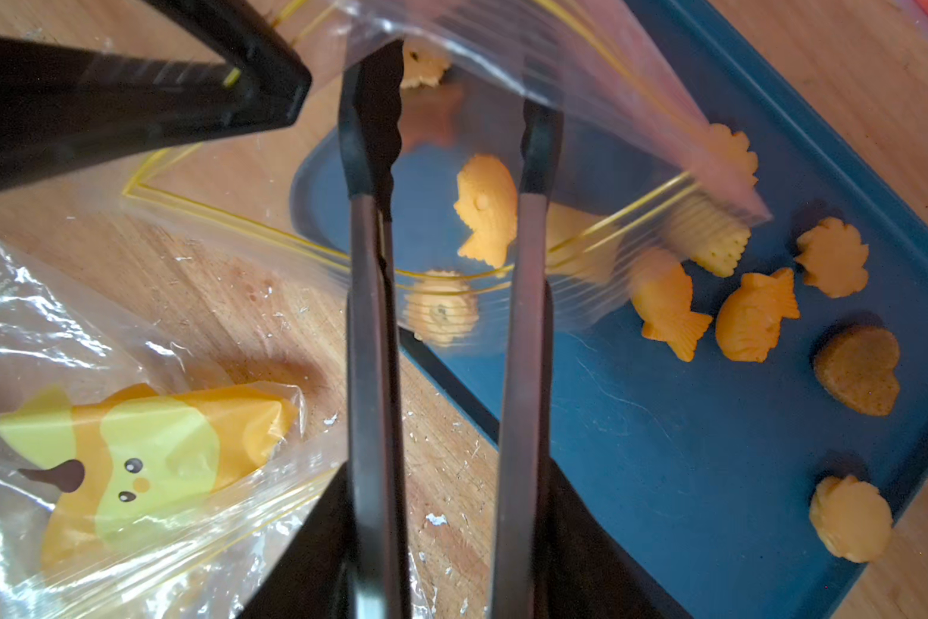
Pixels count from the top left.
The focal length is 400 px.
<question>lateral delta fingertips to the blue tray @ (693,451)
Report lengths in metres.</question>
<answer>Right by 0.144 metres</answer>
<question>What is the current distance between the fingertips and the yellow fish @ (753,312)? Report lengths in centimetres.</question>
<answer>About 21.6 centimetres</answer>
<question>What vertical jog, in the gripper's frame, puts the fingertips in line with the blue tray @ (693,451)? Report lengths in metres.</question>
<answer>Down by 0.117 metres</answer>
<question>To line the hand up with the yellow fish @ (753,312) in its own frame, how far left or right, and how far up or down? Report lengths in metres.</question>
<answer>Right by 0.170 metres, then down by 0.041 metres</answer>
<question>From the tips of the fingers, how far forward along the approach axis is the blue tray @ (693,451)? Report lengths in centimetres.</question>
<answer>About 10.2 centimetres</answer>
